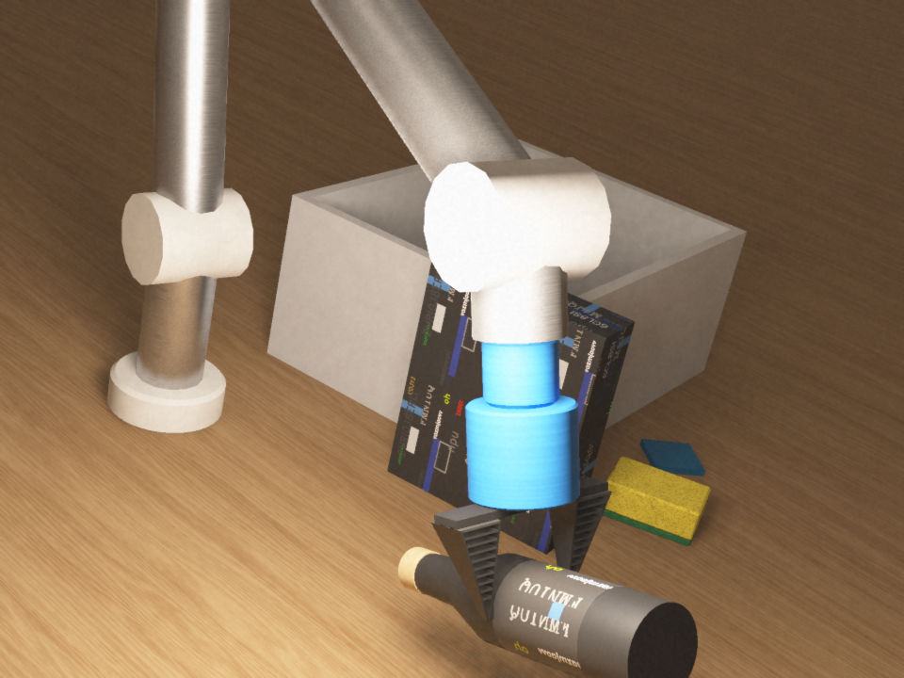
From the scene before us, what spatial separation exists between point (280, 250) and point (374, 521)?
0.559m

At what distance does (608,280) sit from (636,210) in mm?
91

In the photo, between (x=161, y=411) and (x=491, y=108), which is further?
(x=161, y=411)

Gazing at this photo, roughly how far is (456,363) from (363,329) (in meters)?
0.176

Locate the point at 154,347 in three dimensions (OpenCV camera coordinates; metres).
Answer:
(-0.257, 0.008, 1.226)

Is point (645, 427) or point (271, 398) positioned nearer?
point (271, 398)

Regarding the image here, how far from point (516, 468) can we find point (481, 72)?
1.820m

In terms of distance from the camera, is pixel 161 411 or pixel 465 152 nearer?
pixel 465 152

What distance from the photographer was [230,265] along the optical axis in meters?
1.206

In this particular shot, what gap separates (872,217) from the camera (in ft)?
7.422

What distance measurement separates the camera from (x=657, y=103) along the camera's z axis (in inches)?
104.21

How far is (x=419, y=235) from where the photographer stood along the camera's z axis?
60.67 inches

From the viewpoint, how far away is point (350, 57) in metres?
0.947

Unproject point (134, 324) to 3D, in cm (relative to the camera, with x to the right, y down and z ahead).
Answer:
(-31.7, -1.5, 141.6)

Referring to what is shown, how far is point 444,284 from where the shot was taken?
1.171m

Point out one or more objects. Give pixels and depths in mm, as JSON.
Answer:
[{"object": "tile", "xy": [672, 457], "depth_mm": 1377}]

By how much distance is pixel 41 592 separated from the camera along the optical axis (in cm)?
101.3

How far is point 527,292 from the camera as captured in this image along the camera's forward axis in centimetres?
84.6
